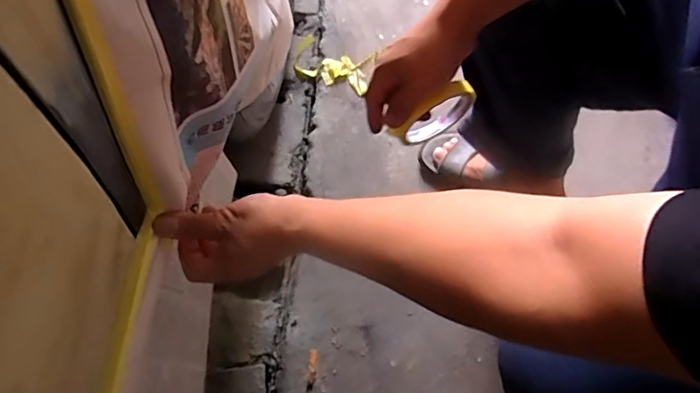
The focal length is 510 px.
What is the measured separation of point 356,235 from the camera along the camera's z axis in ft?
1.214

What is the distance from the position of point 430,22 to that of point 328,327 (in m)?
0.513

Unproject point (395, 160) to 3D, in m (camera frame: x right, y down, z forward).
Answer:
(0.080, -0.063, 0.893)

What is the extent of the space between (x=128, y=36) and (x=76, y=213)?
10.2cm

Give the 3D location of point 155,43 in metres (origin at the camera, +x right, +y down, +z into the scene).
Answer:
(-0.116, -0.092, 0.310)

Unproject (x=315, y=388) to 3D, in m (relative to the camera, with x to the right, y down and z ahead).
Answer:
(-0.051, 0.286, 0.770)

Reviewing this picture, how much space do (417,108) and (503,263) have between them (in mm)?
226

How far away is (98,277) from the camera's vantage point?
1.052ft

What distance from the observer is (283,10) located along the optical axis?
0.563 m

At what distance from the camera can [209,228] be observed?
0.425m

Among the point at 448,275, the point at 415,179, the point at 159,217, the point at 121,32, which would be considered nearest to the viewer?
the point at 121,32

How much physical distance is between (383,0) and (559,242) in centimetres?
85.8

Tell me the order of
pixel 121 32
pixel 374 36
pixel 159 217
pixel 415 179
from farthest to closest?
pixel 374 36
pixel 415 179
pixel 159 217
pixel 121 32

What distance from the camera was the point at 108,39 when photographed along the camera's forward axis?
0.281 m

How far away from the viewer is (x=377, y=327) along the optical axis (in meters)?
0.799

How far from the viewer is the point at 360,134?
91.9 centimetres

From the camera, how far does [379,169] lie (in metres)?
0.893

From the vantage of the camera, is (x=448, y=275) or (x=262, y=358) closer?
(x=448, y=275)

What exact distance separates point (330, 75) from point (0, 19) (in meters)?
0.774

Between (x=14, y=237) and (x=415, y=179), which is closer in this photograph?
(x=14, y=237)

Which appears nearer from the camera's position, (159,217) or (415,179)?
(159,217)

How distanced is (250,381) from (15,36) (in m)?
0.706

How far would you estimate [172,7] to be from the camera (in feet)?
1.031
